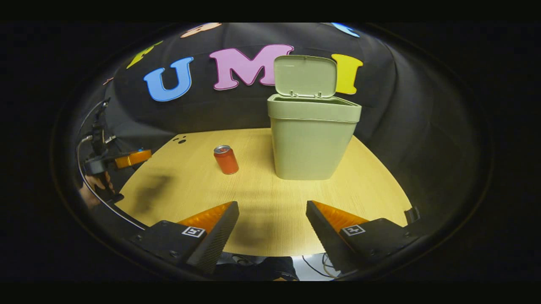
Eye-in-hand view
20cm: is the point at 333,123 farther than that from the camera?
Answer:
Yes
Would you say the point at 364,145 sits under 40cm away from the camera?
Answer:
No
What's the distance from my viewpoint to the point at 282,253?
Answer:
Roughly 23.0cm.
Tell me if the point at 289,215 is farther away than the point at 198,65.
Answer:
No
How far away does the point at 352,154 sit from the point where this was shot?
Answer:
I'd say 54.3cm.
The point at 158,126 is how far from the camera?
Answer:
It's about 68.1cm away.
Estimate how far the point at 289,215 lies from the point at 364,145 in the physical scene.
Answer:
Approximately 90.4cm.
